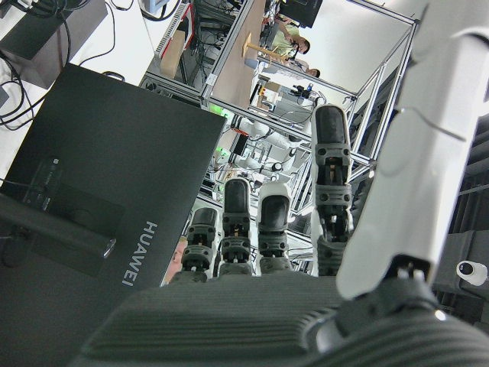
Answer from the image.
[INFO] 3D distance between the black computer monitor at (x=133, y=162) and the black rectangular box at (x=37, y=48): 10 in
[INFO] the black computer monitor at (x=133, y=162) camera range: 24 in
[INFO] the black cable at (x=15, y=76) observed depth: 25 in
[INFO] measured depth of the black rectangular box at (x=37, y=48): 24 in
